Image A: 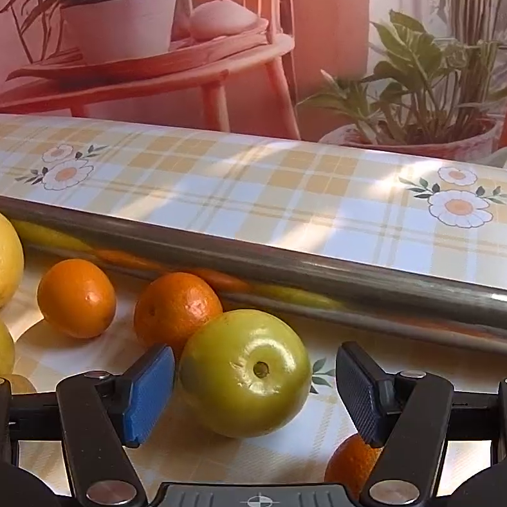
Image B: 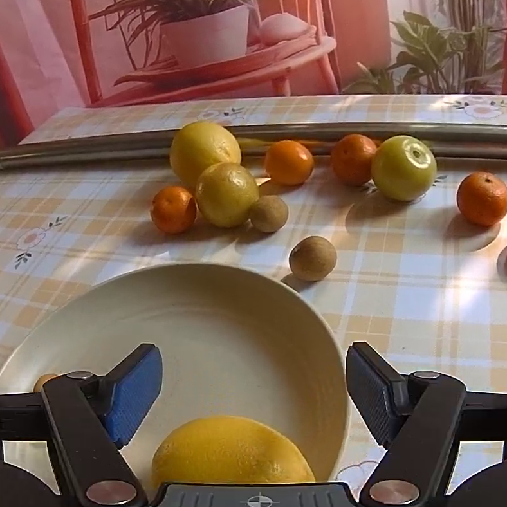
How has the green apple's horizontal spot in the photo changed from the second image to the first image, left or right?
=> Left
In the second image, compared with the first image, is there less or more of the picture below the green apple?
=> More
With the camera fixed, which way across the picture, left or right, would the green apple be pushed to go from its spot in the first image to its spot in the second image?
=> Right
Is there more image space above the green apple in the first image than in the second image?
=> Yes
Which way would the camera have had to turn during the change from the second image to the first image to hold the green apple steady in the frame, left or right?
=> Left
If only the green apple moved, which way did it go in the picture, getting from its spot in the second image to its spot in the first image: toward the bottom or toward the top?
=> Toward the bottom
